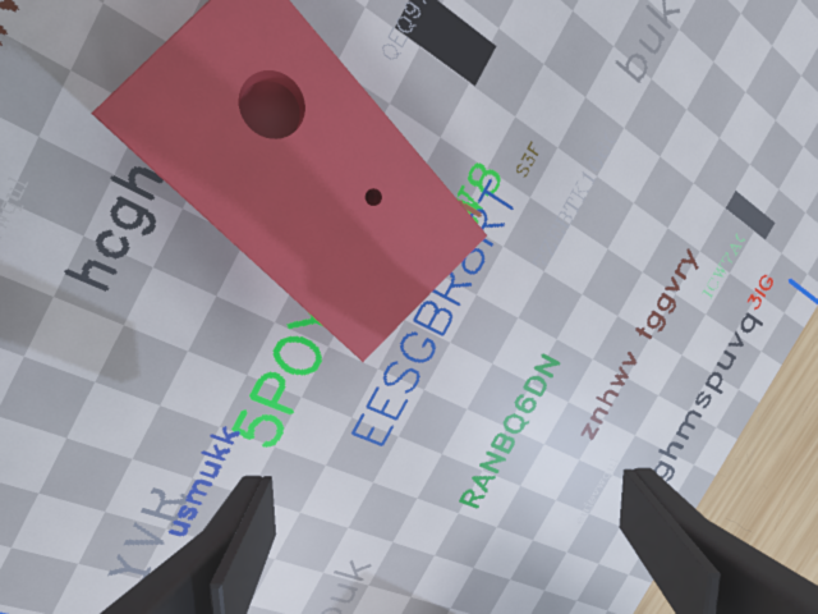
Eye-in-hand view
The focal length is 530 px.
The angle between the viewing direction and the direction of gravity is 21°.
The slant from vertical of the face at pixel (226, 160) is 90°.
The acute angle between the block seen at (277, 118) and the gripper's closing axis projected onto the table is 48°.
